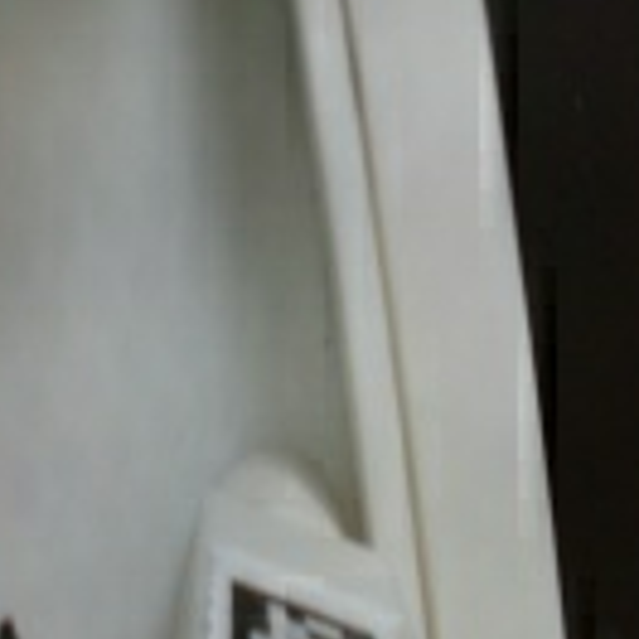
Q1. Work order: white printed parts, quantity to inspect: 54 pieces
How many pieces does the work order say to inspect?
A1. 54 pieces

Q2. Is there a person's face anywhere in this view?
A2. No, there isn't.

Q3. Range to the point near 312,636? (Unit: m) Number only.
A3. 0.099

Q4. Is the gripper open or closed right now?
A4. It can't be told from this view.

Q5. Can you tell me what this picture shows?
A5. It is a blurry close-up of pale, off-white surfaces with a slanted edge, a dark area to the right, and a white piece at the bottom with a black-and-white pattern on it.

